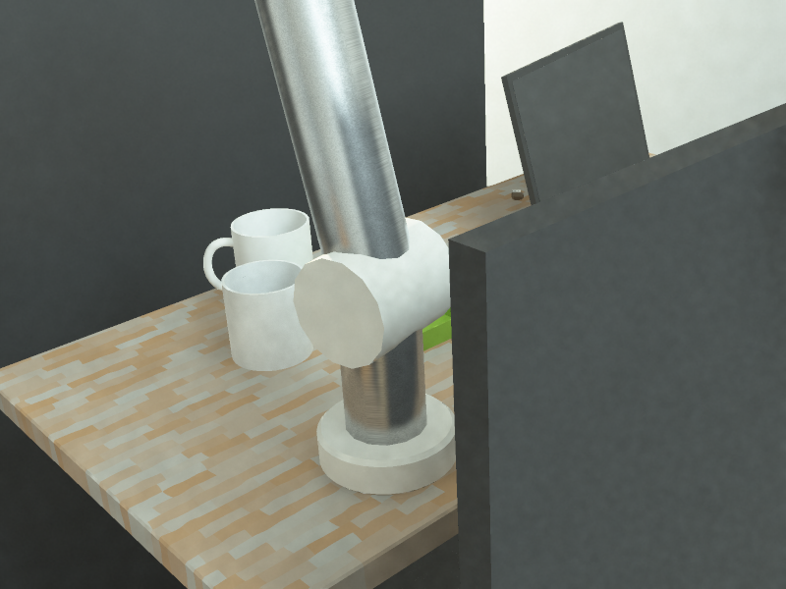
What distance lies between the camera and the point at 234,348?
103.4 centimetres

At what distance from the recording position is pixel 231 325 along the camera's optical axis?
1.021m

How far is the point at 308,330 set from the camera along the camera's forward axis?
2.625 ft

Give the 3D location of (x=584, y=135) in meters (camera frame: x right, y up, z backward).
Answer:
(0.257, 0.214, -1.338)

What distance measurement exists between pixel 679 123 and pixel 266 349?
347.2cm

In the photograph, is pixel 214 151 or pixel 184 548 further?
pixel 214 151

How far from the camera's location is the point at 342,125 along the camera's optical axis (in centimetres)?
73.2

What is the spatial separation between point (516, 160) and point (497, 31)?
53.3cm

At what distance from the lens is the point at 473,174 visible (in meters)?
1.893

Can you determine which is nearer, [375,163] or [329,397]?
[375,163]

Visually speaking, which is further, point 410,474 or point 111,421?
point 111,421

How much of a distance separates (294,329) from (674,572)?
53.9cm

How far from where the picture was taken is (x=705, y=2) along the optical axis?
154.86 inches

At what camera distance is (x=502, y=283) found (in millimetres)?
382

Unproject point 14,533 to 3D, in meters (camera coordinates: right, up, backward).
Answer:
(-0.557, -0.352, -1.460)

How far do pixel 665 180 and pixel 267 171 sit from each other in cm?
118.9

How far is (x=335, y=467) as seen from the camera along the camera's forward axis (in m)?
0.830

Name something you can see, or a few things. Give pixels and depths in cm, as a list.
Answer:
- mug (264,316): 99.7 cm
